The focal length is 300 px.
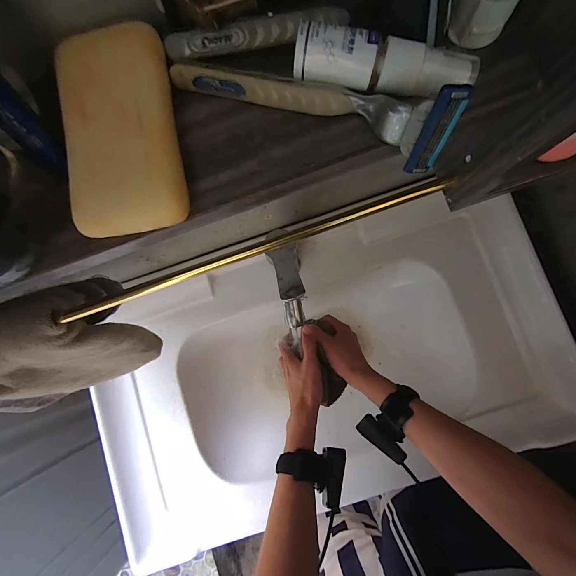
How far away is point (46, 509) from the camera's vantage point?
0.625 meters

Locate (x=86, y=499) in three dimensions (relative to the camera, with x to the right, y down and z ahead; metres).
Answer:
(-0.466, 0.489, 0.700)

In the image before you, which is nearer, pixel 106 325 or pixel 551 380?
pixel 106 325

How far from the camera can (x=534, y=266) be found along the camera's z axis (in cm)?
51.4

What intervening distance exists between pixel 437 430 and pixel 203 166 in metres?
0.382

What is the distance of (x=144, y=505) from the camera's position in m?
0.531

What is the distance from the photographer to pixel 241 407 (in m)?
0.619

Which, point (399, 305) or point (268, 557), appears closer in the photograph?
point (268, 557)

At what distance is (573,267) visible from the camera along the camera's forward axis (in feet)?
1.702

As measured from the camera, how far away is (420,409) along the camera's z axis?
0.380 m

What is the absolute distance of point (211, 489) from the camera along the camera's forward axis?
1.793ft

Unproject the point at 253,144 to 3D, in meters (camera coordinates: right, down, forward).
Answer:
(-0.017, -0.070, 0.148)

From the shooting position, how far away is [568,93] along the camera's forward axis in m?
0.133

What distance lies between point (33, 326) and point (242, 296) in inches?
16.15

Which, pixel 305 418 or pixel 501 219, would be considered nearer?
pixel 305 418

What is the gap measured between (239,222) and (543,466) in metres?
0.778

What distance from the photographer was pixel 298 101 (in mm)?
139

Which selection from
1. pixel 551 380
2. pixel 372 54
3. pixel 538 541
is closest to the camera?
pixel 372 54

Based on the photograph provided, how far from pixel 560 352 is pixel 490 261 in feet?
0.598

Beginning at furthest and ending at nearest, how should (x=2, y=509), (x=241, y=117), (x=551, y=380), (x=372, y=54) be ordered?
(x=2, y=509) > (x=551, y=380) > (x=241, y=117) > (x=372, y=54)

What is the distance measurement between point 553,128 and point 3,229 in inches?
9.84

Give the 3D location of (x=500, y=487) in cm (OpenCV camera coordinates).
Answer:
(21.2, 19.9, 30.2)

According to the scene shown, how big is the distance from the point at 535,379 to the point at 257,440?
0.513 m
